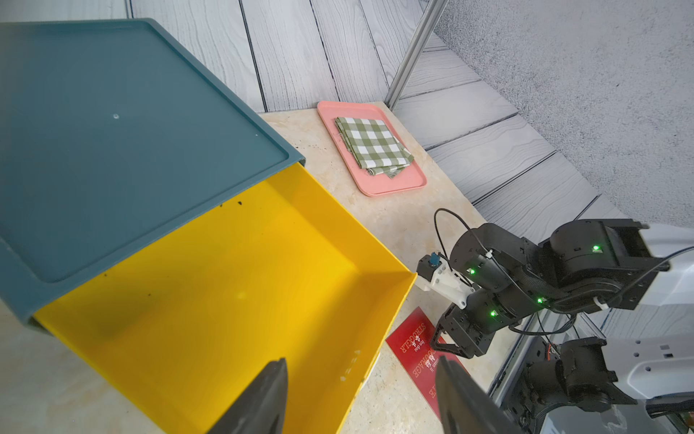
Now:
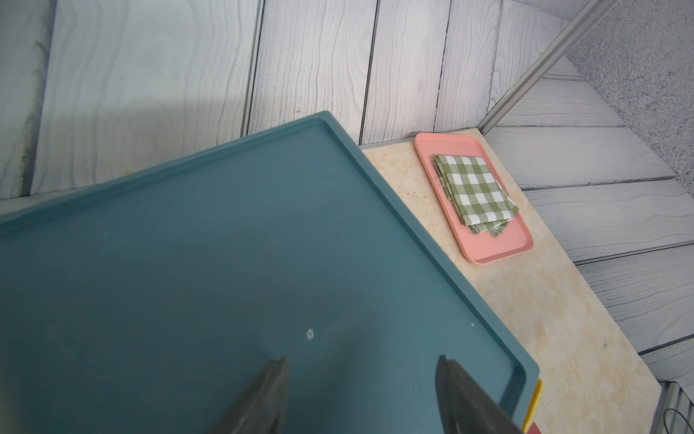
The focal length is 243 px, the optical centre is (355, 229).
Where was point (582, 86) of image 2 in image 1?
[448, 53]
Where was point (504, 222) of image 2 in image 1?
[401, 167]
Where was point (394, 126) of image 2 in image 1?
[296, 94]
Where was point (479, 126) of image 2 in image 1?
[386, 100]
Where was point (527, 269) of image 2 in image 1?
[421, 201]
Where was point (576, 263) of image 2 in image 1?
[473, 201]
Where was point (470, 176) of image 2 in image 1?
[368, 133]
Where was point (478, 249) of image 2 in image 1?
[374, 186]
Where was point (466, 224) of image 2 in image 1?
[363, 167]
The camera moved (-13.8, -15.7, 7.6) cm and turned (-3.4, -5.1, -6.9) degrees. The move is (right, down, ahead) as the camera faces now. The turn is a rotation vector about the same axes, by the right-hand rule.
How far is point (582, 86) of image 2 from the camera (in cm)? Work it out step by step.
In image 1: (448, 53)
Lens distortion: small, but non-square pixels can throw off triangulation
Estimated depth ≈ 54.8 cm
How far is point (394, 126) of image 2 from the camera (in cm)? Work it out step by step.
In image 1: (296, 94)
Lens distortion: small, but non-square pixels can throw off triangulation
Estimated depth ≈ 52.2 cm
